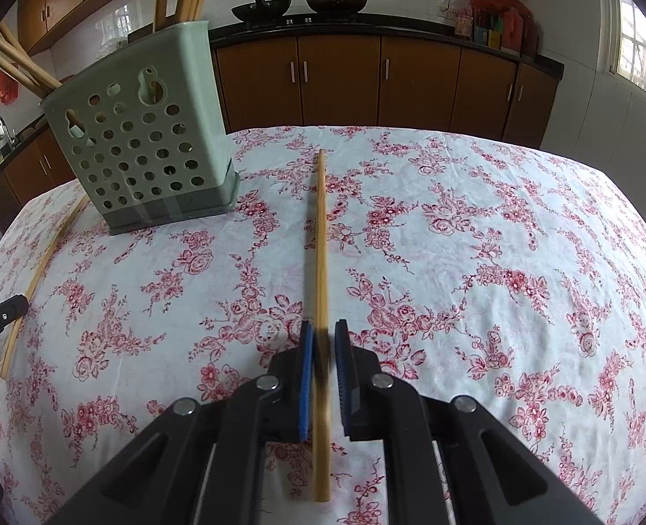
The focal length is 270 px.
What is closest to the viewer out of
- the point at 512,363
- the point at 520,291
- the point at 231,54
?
the point at 512,363

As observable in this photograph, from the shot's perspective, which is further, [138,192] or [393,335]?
[138,192]

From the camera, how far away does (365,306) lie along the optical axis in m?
0.141

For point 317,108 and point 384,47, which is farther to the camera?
point 317,108

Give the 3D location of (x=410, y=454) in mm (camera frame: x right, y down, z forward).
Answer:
(20, 45, 49)

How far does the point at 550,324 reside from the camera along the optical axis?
12.3cm

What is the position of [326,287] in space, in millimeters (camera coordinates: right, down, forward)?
(2, 13, 147)

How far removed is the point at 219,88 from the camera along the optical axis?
1.041 m

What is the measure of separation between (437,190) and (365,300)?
0.130 m

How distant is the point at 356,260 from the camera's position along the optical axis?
16.2 centimetres

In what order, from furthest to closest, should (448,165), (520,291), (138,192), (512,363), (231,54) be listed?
1. (231,54)
2. (448,165)
3. (138,192)
4. (520,291)
5. (512,363)

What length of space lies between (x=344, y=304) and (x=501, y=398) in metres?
0.100

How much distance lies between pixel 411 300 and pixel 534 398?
0.307 ft

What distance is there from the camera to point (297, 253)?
16.7 centimetres

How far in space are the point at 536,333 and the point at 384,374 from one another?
11.6 centimetres

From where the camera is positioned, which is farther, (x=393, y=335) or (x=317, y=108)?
(x=317, y=108)

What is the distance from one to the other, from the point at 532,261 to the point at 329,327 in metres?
0.159

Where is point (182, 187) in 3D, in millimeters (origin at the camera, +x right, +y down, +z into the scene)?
(-104, -56, 177)

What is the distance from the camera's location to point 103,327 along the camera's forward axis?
131mm

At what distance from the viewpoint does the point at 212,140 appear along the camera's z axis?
15.8 cm

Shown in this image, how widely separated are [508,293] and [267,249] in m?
0.158

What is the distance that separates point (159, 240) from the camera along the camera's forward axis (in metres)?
0.180

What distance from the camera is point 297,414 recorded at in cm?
6.9
